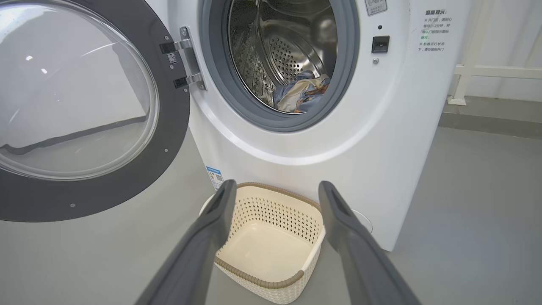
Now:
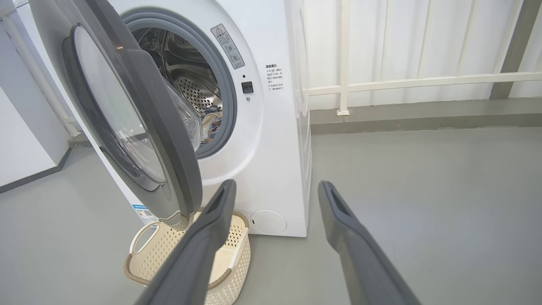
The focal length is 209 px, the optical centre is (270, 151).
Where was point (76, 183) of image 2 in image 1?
hidden
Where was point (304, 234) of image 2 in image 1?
[390, 247]
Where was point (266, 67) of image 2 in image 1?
[425, 13]
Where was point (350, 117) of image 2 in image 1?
[465, 108]
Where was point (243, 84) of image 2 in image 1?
[375, 38]
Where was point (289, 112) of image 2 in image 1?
[440, 87]
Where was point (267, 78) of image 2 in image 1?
[422, 31]
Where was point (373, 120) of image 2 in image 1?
[498, 117]
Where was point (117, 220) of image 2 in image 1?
[191, 174]
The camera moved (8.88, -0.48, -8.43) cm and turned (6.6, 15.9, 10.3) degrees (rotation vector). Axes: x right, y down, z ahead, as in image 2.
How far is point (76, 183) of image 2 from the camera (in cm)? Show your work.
Same point in image 1: hidden, so can't triangulate
Depth ≈ 116.5 cm
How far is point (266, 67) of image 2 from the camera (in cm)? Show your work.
Same point in image 1: (425, 13)
Lens distortion: too large to triangulate
Depth ≈ 37.8 cm
